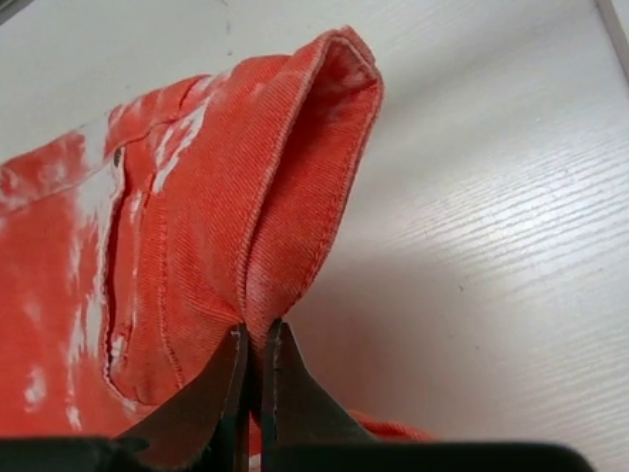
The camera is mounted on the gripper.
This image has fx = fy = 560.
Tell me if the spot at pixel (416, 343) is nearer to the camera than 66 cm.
yes
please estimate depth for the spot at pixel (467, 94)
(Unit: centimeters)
33.2 cm
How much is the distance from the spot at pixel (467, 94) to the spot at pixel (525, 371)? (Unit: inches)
6.2 in
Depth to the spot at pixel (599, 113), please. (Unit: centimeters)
30.3 cm
